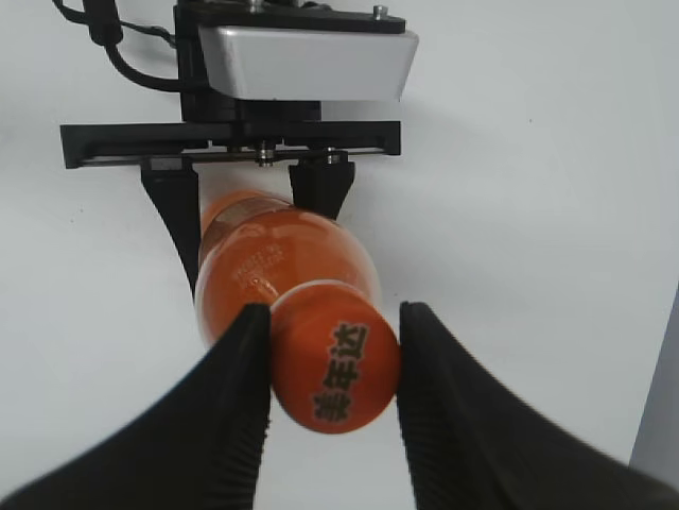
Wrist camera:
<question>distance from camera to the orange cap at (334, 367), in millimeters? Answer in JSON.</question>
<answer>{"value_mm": 109}</answer>
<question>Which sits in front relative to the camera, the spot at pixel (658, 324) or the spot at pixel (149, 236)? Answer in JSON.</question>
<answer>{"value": "spot at pixel (149, 236)"}</answer>
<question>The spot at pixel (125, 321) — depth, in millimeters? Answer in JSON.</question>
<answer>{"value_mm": 320}</answer>
